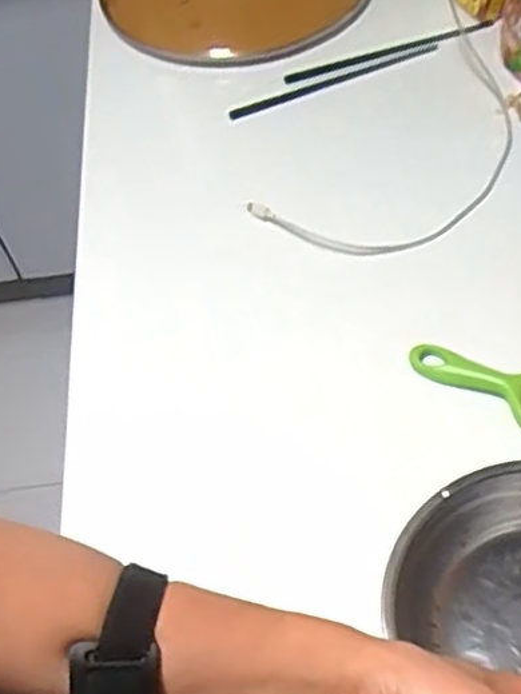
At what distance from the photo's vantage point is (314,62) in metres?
0.90

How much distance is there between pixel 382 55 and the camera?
0.89m

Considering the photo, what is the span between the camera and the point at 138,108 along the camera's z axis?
821mm

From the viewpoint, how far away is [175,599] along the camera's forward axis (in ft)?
1.11

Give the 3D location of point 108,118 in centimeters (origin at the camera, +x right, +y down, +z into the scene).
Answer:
(-14.7, -22.0, 83.3)

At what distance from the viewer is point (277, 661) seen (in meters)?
0.33

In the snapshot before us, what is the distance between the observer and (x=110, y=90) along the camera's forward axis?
2.908 feet

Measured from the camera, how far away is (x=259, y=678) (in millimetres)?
330

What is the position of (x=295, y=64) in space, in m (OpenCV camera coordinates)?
(0.040, -0.294, 0.892)

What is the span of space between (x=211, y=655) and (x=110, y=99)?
26.55 inches

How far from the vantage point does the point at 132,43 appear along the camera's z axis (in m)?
0.93

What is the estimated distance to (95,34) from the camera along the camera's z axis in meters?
0.99

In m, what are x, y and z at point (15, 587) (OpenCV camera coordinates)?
(-0.098, 0.098, 0.317)
